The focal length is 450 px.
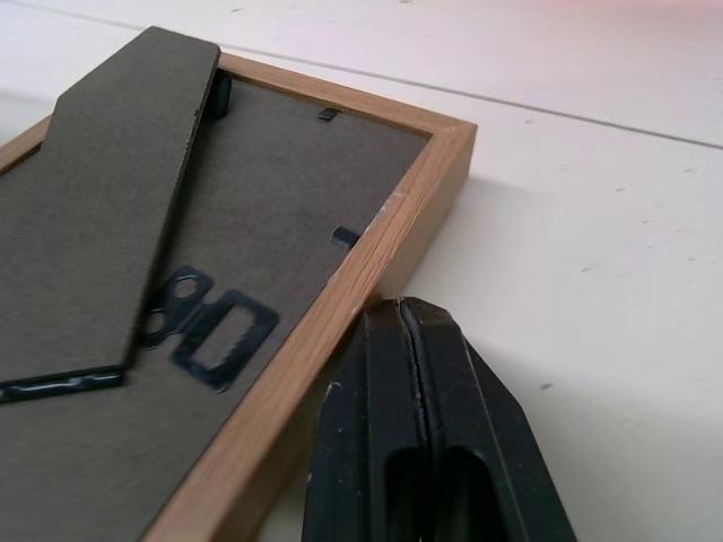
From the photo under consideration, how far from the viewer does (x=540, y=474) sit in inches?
2.19

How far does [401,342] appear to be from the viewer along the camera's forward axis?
0.07 meters

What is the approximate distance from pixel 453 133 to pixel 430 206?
0.083ft

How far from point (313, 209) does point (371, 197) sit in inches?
0.58

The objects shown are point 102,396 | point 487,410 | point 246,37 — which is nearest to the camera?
point 487,410

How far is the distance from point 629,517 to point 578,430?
0.02 m

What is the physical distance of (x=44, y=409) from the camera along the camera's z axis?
0.09m

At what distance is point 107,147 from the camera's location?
12.2 cm

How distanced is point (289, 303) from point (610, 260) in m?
0.09

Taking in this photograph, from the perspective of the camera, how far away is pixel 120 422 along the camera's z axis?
85 millimetres

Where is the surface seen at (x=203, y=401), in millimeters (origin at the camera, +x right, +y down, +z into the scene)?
(-29, 25, 85)

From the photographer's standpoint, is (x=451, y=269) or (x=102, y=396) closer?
(x=102, y=396)

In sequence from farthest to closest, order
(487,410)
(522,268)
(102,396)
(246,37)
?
(246,37) → (522,268) → (102,396) → (487,410)

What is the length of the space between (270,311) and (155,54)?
0.327 ft

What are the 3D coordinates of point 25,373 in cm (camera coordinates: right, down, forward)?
(-6.8, 2.1, 9.0)

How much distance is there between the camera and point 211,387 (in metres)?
0.09

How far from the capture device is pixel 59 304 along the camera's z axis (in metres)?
0.10

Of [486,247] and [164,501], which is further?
[486,247]

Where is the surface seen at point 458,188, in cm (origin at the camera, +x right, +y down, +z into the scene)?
(2.9, -2.4, 13.0)

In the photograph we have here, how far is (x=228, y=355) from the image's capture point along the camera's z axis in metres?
0.09

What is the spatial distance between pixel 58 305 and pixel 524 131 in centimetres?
15.6

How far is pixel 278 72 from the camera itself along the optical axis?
0.465ft
